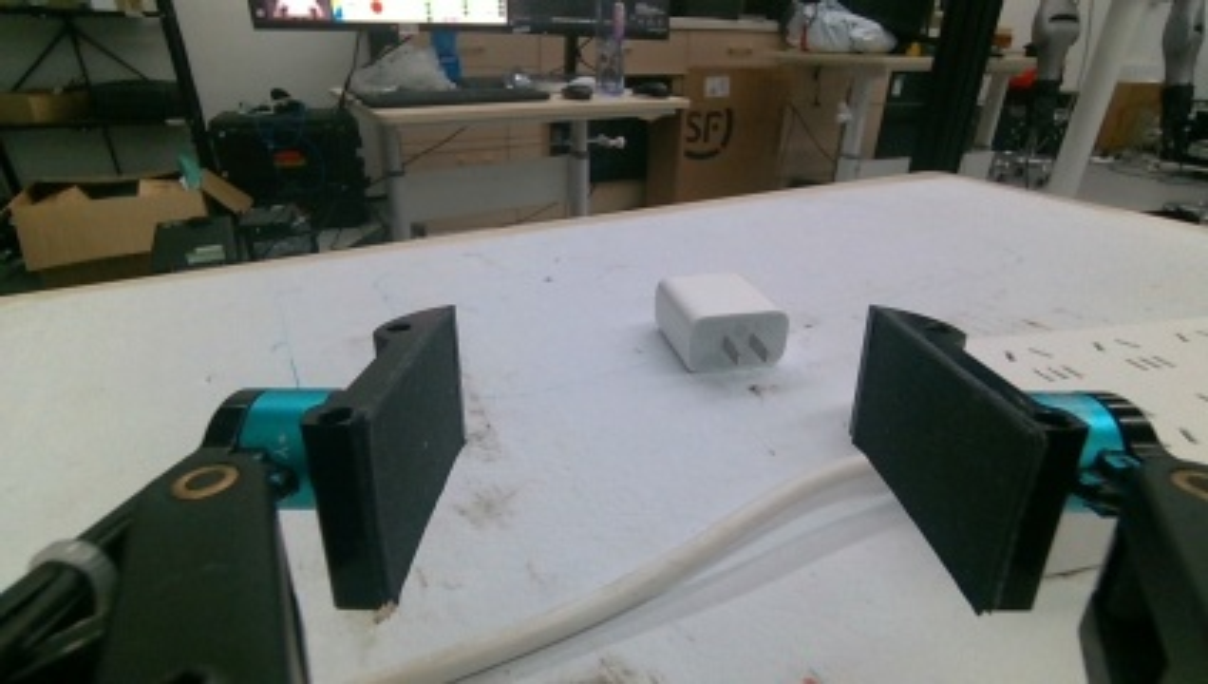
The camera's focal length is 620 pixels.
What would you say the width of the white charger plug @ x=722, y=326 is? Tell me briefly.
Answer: Somewhere near 0.058 metres.
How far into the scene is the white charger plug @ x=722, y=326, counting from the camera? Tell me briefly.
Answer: Roughly 0.265 metres from the viewpoint.
